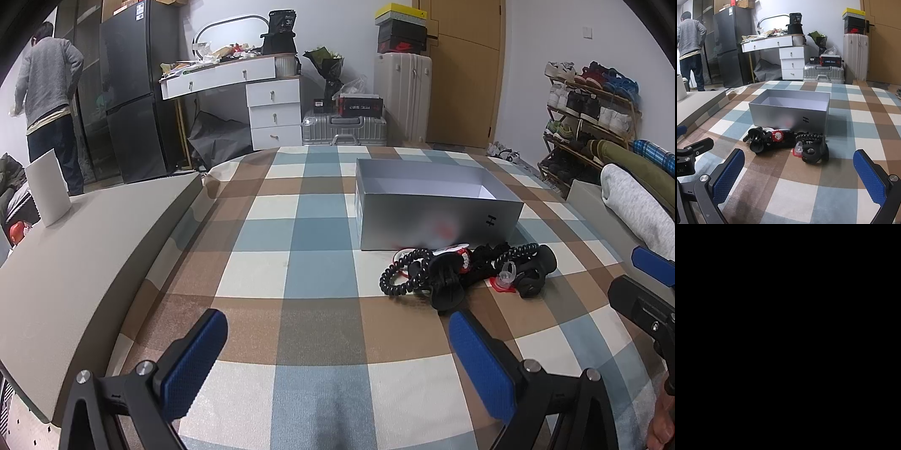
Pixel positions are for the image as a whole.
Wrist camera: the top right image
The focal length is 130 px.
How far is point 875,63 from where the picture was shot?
1.647 metres

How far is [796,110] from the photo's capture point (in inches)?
10.17

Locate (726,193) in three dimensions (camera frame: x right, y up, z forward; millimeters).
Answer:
(-44, -55, 68)

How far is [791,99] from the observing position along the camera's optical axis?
0.357 meters

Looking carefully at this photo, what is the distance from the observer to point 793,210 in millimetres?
142

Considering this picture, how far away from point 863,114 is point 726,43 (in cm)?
216.6

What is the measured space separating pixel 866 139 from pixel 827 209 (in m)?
0.175

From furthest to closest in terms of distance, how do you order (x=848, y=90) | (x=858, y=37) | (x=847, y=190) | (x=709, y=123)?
(x=858, y=37) > (x=848, y=90) > (x=709, y=123) > (x=847, y=190)

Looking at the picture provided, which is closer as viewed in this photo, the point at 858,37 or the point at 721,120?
the point at 721,120

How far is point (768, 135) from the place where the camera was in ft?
0.806

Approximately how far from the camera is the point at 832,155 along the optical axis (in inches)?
8.70

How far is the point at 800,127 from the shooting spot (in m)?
0.276

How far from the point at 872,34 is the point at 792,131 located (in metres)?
2.126

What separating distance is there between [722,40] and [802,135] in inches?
86.87

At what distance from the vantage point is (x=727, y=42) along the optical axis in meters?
1.694

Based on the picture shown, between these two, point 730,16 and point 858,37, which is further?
point 730,16

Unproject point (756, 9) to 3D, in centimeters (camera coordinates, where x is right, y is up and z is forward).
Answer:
(-64.1, 183.2, 173.7)

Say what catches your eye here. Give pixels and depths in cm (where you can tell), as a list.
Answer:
- person (690, 49)
- open grey box (790, 108): 26.1 cm
